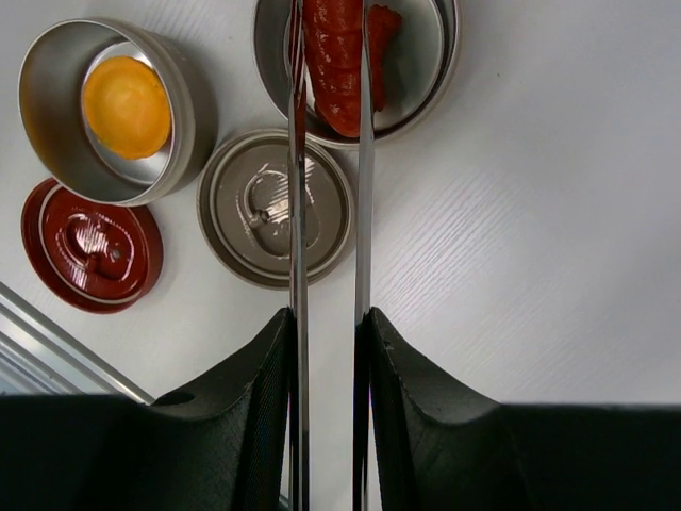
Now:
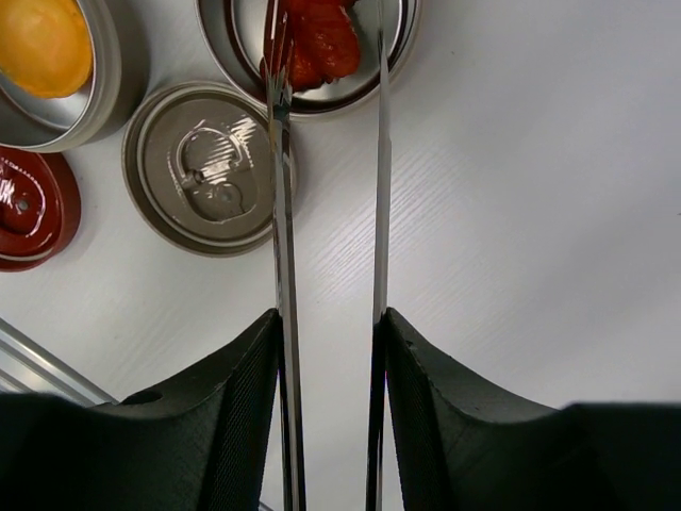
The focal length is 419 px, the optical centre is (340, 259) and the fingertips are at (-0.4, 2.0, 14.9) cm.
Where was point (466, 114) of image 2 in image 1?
[518, 131]
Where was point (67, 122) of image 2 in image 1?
[152, 178]
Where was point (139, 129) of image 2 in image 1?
[211, 177]
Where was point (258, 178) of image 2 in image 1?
[318, 212]
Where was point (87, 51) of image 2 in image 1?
[167, 115]
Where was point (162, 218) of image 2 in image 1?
[234, 257]
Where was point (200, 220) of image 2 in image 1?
[267, 256]
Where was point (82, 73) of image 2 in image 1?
[163, 134]
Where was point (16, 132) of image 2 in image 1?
[110, 191]
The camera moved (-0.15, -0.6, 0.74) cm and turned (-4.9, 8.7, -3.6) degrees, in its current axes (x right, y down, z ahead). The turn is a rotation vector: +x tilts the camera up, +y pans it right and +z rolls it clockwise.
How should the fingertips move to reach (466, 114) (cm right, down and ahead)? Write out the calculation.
Match in image 1: (518, 131)
Lens distortion: small
Corrected for the turn = (518, 131) rotated by (4.9, -8.7, 3.6) degrees = (459, 108)
Disparity in x = 459 − 466 = -7 px, too small to triangulate
Depth ≈ 26.4 cm
Right of the camera = (x − centre x) × depth ÷ focal length = (466 − 340) × 26.4 ÷ 419 = 7.9 cm
Down from the camera = (y − centre y) × depth ÷ focal length = (114 − 259) × 26.4 ÷ 419 = -9.1 cm
Offset = (right, down, depth) − fingertips = (7.9, -9.1, 26.4) − (-0.4, 2.0, 14.9) = (8.3, -11.1, 11.5) cm
Between the fingers? no
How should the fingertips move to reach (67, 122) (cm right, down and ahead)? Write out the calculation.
Match in image 1: (152, 178)
Lens distortion: small
Corrected for the turn = (152, 178) rotated by (4.9, -8.7, 3.6) degrees = (71, 116)
Disparity in y = 116 − 122 = -6 px, too small to triangulate
Depth ≈ 27.5 cm
Right of the camera ≈ -18.2 cm
Down from the camera ≈ -9.1 cm
Offset = (right, down, depth) − fingertips = (-18.2, -9.1, 27.5) − (-0.4, 2.0, 14.9) = (-17.8, -11.1, 12.6) cm
Between the fingers? no
